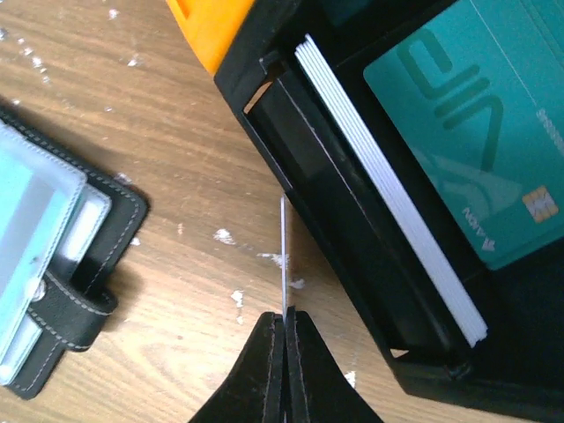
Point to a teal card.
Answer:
(467, 132)

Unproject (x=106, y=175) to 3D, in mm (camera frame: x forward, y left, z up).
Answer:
(143, 74, 15)

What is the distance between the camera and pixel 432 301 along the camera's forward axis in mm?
79

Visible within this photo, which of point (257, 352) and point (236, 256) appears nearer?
point (257, 352)

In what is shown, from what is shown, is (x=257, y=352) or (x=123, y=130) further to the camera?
(x=123, y=130)

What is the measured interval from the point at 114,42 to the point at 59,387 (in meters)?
0.151

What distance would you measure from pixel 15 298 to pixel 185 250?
68mm

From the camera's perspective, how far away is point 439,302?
0.079m

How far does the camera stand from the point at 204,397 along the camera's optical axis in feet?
0.484

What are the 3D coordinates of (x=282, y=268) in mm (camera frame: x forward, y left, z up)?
(141, 0, -23)

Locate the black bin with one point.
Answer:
(352,248)

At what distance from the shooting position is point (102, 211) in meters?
0.135

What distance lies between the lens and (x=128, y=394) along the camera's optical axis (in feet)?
0.492

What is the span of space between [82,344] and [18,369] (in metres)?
0.037

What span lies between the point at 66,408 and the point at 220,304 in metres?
0.086

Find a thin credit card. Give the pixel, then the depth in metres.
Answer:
[282,256], 0.141 metres

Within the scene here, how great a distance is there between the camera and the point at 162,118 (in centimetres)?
14.2

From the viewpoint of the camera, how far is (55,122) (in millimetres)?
145

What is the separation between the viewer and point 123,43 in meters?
0.141

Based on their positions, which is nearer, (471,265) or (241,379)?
(241,379)
